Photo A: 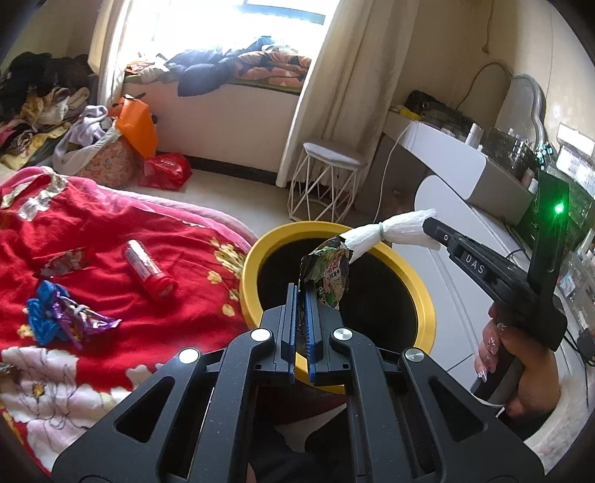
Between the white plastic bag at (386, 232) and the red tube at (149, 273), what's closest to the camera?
the red tube
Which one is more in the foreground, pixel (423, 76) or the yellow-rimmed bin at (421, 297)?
the yellow-rimmed bin at (421, 297)
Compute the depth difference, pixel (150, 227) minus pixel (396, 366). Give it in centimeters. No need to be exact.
22 cm
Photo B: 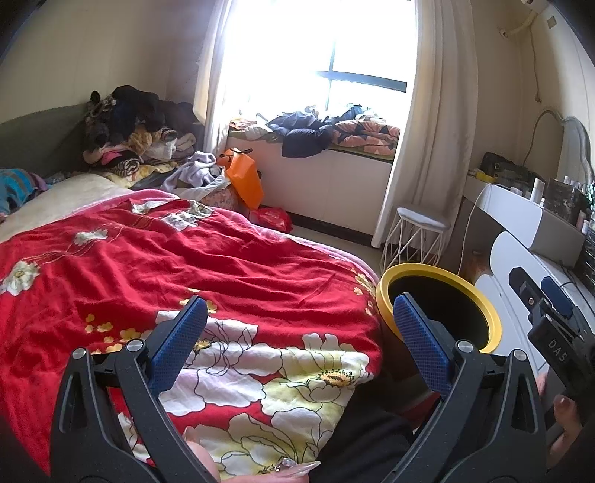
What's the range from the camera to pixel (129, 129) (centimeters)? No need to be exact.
117 cm
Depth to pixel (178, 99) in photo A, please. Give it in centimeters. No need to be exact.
117 cm
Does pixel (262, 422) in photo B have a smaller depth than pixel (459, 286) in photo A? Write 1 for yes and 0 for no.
1
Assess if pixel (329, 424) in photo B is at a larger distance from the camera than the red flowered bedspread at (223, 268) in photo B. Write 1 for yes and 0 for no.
0
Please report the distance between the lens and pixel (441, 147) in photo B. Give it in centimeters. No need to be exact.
114 cm
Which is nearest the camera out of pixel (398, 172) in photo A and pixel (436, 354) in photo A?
pixel (436, 354) in photo A
